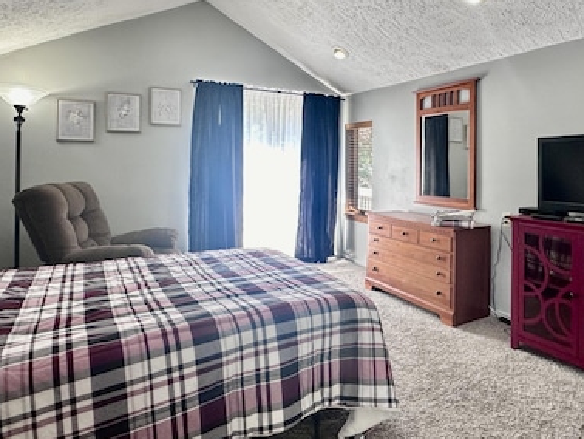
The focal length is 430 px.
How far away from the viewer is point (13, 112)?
12.3ft

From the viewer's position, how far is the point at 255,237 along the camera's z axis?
5.01 metres

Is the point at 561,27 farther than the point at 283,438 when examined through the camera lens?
Yes

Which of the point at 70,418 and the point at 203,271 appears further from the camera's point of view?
the point at 203,271

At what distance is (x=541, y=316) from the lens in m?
2.66

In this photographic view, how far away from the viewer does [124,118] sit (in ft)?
13.5

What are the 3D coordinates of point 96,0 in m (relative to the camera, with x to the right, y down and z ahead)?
(-1.40, -1.59, 3.09)

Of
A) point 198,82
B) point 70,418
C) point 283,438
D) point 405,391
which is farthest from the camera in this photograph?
point 198,82

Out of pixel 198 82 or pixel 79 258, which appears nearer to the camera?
pixel 79 258

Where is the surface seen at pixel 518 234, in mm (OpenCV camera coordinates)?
(1506, 88, 2771)

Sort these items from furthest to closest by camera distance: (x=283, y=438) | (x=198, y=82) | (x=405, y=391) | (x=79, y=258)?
1. (x=198, y=82)
2. (x=79, y=258)
3. (x=405, y=391)
4. (x=283, y=438)

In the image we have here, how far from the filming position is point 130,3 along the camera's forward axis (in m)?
3.46

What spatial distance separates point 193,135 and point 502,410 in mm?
3503

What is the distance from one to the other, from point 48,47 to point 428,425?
406 cm

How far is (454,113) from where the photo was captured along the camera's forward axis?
3531 mm

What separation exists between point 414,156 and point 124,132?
2.77 metres

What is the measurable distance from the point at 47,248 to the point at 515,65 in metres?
3.47

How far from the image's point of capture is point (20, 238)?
3.94m

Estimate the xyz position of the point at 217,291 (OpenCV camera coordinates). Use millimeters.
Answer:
(-321, 304, 2019)

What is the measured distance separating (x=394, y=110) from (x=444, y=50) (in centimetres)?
107

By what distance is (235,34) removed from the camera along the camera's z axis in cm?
447

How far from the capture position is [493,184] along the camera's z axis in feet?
10.8

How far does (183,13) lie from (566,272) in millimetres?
4020
